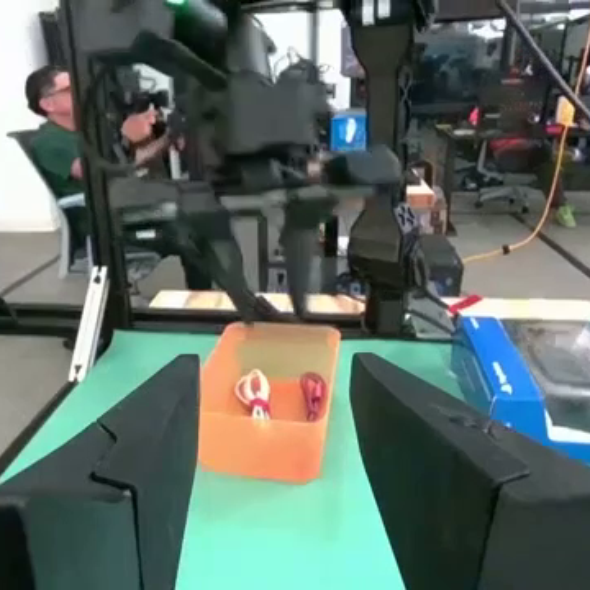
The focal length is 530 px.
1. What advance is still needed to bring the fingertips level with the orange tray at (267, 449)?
about 27.3 cm
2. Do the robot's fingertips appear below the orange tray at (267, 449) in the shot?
no
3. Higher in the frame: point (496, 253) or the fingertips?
point (496, 253)
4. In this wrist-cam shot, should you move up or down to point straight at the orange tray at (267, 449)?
down
